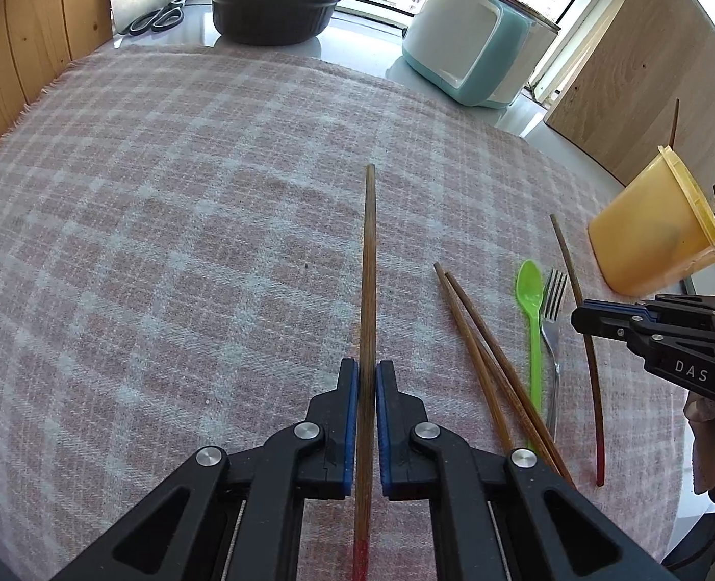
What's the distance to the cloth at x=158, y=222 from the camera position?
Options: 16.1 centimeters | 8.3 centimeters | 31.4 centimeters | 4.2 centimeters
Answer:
16.1 centimeters
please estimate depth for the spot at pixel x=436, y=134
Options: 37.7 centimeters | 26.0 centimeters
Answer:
26.0 centimeters
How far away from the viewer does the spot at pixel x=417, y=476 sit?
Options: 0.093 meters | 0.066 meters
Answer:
0.066 meters
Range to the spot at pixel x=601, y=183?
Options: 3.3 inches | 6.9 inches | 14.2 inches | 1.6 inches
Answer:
14.2 inches
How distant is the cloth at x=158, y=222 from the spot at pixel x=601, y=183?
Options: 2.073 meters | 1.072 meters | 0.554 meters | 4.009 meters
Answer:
0.554 meters
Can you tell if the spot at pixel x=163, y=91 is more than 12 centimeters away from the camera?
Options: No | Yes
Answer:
Yes
